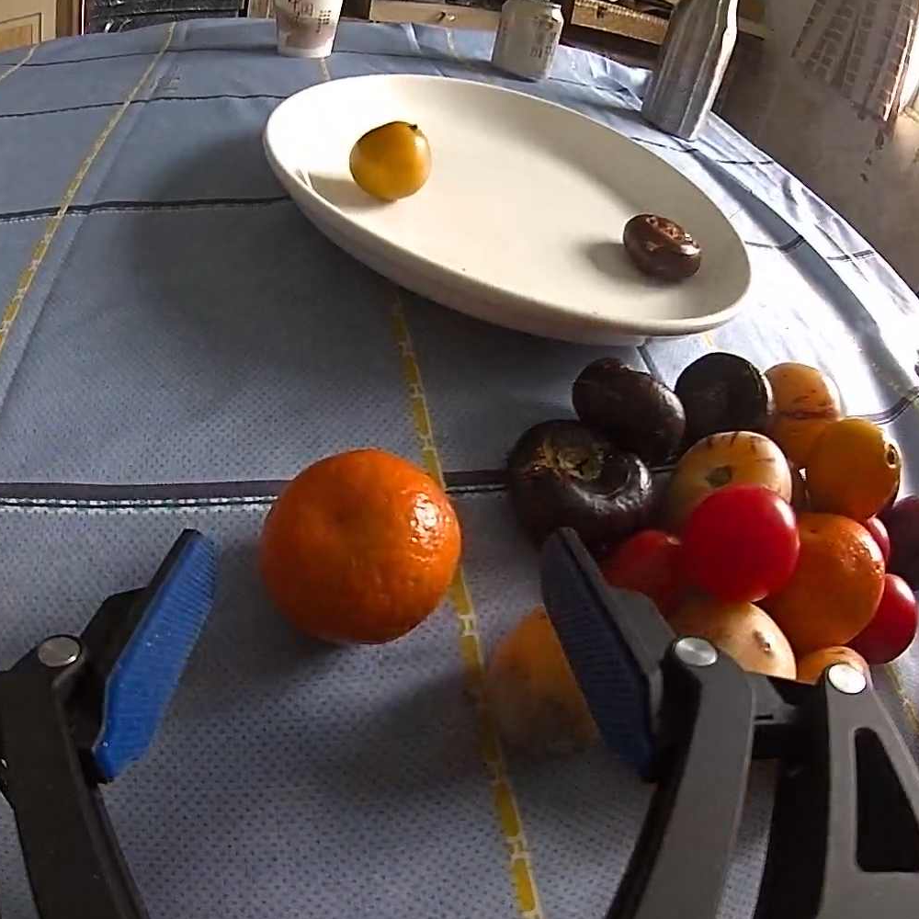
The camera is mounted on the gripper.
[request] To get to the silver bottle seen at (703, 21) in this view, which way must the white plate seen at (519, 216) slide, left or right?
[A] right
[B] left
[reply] A
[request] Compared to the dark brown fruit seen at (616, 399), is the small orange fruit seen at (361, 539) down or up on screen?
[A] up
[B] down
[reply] B
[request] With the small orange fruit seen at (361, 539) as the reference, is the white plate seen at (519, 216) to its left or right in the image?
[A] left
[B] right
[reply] B
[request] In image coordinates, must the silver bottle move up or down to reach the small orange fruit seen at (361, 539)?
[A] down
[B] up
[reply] A
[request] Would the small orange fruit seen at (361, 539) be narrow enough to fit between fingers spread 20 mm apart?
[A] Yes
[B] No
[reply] B
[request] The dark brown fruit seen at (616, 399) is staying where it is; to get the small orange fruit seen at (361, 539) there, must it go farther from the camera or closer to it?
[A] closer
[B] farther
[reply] B
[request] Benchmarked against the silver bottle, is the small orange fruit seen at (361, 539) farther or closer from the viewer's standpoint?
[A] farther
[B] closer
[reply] B
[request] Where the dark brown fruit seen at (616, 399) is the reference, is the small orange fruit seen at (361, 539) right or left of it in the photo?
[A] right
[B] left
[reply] B
